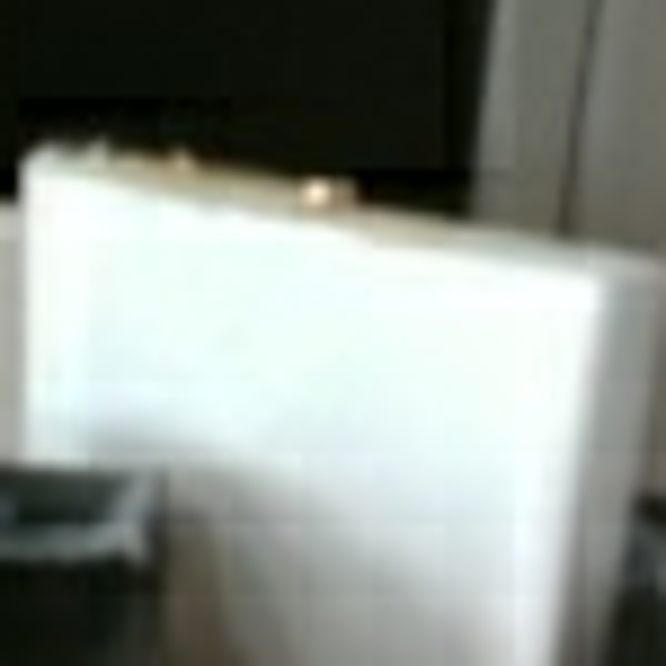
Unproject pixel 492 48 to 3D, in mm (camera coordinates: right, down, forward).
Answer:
(11, -20, 94)

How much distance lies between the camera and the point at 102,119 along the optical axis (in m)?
0.076

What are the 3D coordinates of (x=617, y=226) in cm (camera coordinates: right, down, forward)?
(2.2, -0.8, 10.7)

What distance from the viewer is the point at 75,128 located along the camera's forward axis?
0.075 metres

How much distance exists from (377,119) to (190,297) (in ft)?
0.116

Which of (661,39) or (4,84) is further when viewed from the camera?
(661,39)

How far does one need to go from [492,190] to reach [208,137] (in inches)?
0.99

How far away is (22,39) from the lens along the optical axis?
72 millimetres

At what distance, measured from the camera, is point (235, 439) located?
0.056 metres

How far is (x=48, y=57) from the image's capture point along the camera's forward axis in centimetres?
7.3

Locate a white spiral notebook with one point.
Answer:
[333, 528]

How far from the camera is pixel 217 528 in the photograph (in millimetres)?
56

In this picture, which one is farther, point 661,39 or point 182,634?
point 661,39

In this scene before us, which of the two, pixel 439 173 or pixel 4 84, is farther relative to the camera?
pixel 439 173

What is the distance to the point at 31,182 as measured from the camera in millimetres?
61

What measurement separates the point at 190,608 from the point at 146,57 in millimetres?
33

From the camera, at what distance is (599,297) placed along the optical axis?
46mm
